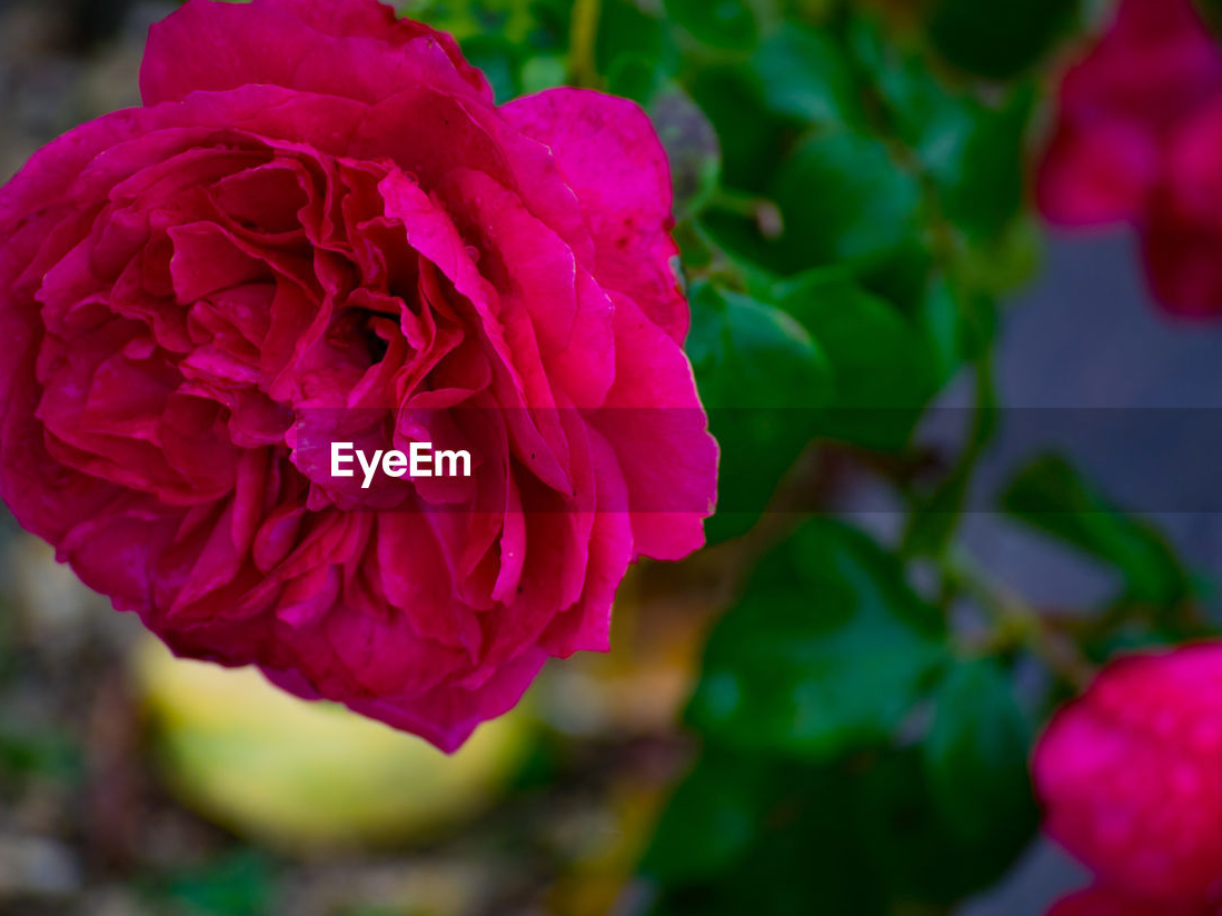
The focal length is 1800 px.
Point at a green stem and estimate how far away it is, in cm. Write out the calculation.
Position in the image: (1020, 624)
Edges: (943, 559), (1090, 681)
Size in the image = √((1090 − 943)² + (681 − 559)²) = 191 px
Physical size ≈ 2.7 cm
Distance from the camera = focal length × physical size ÷ size in the image = 1800 × 2.7 ÷ 191 = 25.4 cm
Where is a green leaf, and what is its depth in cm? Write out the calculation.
Position in the image: (818, 648)
Edges: (709, 739), (903, 577)
Size in the image = √((903 − 709)² + (739 − 577)²) = 253 px
Physical size ≈ 3.3 cm
Distance from the camera = focal length × physical size ÷ size in the image = 1800 × 3.3 ÷ 253 = 23.5 cm
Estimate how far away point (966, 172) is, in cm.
23.7
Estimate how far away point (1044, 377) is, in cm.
34.3
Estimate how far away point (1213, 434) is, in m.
0.308
